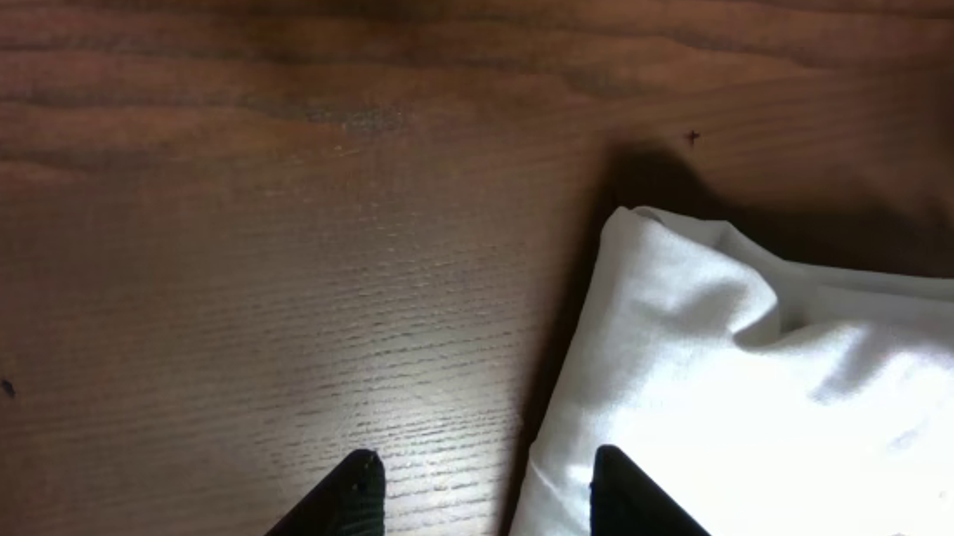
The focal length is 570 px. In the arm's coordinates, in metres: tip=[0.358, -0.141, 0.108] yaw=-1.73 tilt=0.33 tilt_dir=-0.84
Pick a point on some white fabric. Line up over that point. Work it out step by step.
White fabric: pixel (803, 389)
Where the gripper would land: (405, 304)
Offset right in the image ≈ 0.131 m
Offset up in the image ≈ -0.022 m
Image right, in the arm's axes = (cos(yaw), sin(yaw)) = (cos(-1.73), sin(-1.73)) = (-0.159, -0.987)
Image up, in the arm's axes = (-sin(yaw), cos(yaw)) = (0.987, -0.159)
Move = offset right × image right + offset up × image up = 0.131 × (-0.159, -0.987) + (-0.022) × (0.987, -0.159) = (-0.043, -0.126) m
Goal = tip + move = (0.358, -0.141) + (-0.043, -0.126) = (0.315, -0.267) m
Length of the move = √((-0.043)² + (-0.126)²) = 0.133 m
Lined up to begin with (within 0.02 m)? 0.133 ≥ 0.02, so no
